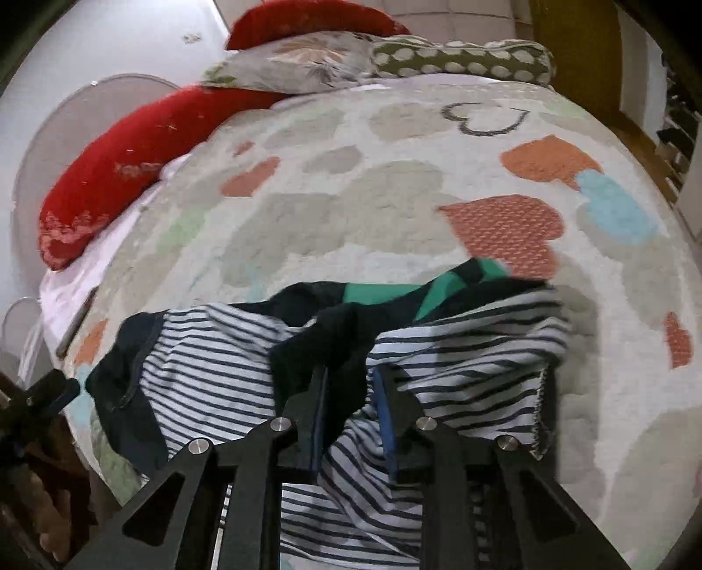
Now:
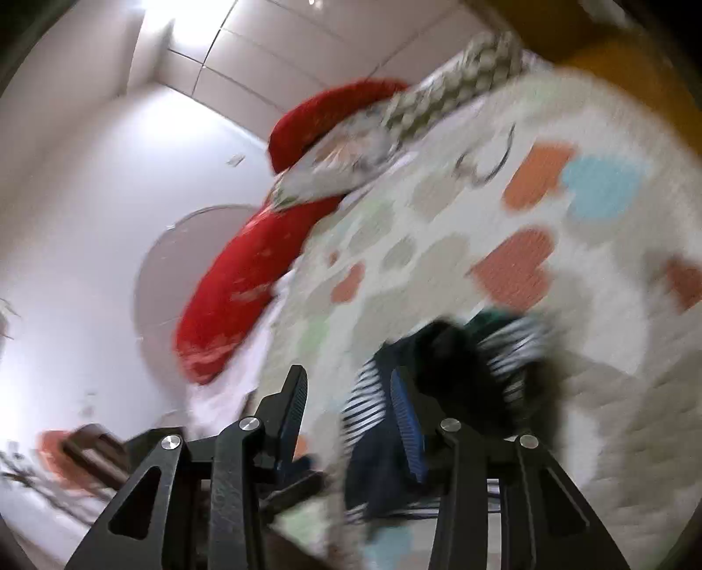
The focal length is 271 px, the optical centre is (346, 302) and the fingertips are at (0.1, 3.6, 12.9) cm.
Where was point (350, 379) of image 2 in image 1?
[208, 299]
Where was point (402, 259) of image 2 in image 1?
[337, 167]
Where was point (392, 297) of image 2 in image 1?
[307, 205]
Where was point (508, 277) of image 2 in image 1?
[498, 237]
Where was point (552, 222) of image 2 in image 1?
[562, 208]
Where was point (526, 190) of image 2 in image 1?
[532, 165]
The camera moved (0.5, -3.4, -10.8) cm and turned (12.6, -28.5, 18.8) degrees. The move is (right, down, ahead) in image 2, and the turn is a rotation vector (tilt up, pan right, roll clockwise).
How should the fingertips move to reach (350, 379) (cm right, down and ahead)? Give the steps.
Same point in image 1: (208, 299)
Lens distortion: too large to triangulate
Estimated depth ~ 32.5 cm
Right of the camera ~ 0.5 cm
Down from the camera ~ 9.6 cm
From the fingertips = (right, down, depth) - fingertips = (0.5, 9.6, 32.5) - (0.1, 3.6, 12.9) = (0.4, 6.0, 19.6) cm
Between the fingers? no
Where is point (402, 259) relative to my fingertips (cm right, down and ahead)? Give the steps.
Same point in image 1: (337, 167)
Lens distortion: too large to triangulate
Estimated depth ~ 36.8 cm
Right of the camera ~ 7.8 cm
Down from the camera ~ -5.9 cm
From the fingertips = (right, down, depth) - fingertips = (7.8, -5.9, 36.8) - (0.1, 3.6, 12.9) = (7.7, -9.5, 23.9) cm
Between the fingers? no
